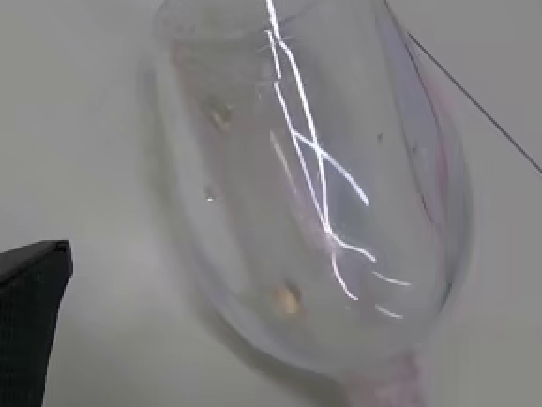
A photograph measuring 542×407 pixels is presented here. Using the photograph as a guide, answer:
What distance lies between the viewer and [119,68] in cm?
21.2

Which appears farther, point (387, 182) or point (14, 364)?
point (387, 182)

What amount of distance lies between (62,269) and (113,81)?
12.0 cm

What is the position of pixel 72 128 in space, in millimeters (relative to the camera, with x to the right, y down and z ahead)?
(-53, -20, 197)

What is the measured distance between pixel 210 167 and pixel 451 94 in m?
0.134

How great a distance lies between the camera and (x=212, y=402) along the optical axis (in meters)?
0.187

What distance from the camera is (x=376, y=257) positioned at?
6.79 inches

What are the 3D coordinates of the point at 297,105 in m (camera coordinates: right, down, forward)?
(0.006, -0.024, 0.184)

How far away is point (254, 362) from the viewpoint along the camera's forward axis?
19.8 centimetres

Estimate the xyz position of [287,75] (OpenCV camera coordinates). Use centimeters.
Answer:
(0.4, -3.2, 18.5)

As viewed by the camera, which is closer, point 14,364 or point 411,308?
point 14,364

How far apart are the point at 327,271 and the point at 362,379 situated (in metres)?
0.026

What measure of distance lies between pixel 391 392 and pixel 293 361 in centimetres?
2.5

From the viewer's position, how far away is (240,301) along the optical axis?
0.187 m

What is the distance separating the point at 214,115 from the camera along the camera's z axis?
0.192 metres

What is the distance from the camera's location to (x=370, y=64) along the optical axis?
0.189 metres

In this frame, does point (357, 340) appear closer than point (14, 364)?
No

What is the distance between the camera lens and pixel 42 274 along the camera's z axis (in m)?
0.091

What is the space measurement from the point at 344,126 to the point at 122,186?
6.2 cm

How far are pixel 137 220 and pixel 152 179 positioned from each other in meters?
0.014

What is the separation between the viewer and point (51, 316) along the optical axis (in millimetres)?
95
